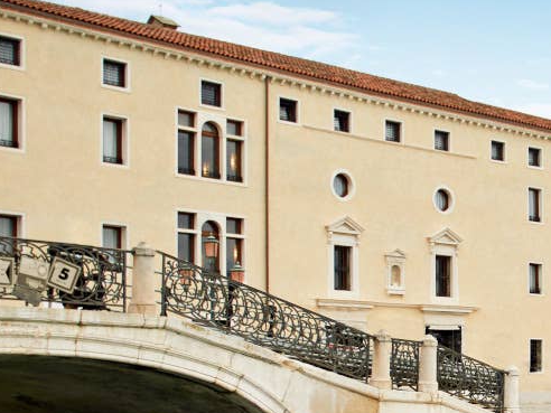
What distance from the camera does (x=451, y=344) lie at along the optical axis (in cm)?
3120

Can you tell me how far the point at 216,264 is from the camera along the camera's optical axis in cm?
2570

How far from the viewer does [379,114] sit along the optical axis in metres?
29.9

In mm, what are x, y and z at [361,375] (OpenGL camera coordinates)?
(1313, -2590, -17214)

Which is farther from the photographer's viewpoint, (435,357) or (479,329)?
(479,329)

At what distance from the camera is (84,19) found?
24.2 metres

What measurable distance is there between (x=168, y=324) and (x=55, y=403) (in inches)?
206

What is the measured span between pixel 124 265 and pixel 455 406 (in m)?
6.42

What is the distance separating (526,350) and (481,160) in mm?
5819

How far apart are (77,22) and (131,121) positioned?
2.40 metres

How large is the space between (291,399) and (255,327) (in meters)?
1.16

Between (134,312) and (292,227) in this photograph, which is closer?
(134,312)

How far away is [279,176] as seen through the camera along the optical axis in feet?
89.8

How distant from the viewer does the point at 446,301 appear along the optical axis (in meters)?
30.9

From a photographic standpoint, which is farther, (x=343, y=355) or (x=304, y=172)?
(x=304, y=172)

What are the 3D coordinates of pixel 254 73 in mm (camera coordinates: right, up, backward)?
(-484, 3180, -27151)

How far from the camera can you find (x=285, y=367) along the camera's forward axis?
15484 millimetres

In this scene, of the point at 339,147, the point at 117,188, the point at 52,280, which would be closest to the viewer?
the point at 52,280

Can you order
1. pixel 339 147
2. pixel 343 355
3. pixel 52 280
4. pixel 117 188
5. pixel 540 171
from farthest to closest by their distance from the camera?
1. pixel 540 171
2. pixel 339 147
3. pixel 117 188
4. pixel 343 355
5. pixel 52 280

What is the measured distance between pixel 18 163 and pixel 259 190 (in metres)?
6.25

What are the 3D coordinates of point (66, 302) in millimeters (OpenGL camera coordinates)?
(-2482, -1150, -13627)

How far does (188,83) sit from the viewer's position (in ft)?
85.4

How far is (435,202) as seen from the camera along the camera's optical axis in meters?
31.1
